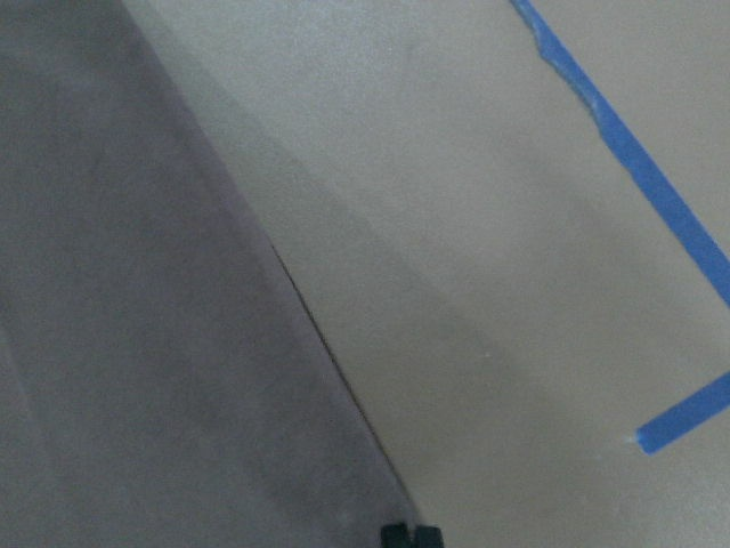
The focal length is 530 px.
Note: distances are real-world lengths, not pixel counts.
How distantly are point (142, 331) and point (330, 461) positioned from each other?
0.09 m

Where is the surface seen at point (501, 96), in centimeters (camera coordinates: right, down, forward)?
(5.4, -7.1, 21.3)

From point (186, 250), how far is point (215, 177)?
33 millimetres

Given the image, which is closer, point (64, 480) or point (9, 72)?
point (64, 480)

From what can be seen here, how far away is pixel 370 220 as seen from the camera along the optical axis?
21.5 cm

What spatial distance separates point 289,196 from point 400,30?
0.275 ft

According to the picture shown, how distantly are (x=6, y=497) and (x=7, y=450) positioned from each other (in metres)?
0.02

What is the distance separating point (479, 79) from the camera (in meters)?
0.21

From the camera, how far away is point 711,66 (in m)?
0.20

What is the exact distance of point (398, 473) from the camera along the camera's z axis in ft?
0.67

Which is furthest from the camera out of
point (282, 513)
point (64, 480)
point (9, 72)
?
point (9, 72)

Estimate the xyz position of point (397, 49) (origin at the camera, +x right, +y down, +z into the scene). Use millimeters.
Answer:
(13, -93, 220)

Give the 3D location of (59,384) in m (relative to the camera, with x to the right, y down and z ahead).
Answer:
(-0.124, 0.045, 0.212)

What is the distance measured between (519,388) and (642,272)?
0.210 ft

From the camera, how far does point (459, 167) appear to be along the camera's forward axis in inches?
8.35

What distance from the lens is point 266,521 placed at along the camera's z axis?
0.617 ft

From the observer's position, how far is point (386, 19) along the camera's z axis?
222mm

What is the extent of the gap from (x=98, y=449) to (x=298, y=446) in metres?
0.08

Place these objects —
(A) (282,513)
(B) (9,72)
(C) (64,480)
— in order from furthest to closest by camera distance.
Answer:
(B) (9,72) > (C) (64,480) > (A) (282,513)

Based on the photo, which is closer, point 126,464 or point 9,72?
point 126,464

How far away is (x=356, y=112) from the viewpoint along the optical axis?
8.65 inches

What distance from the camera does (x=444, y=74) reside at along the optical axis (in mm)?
216
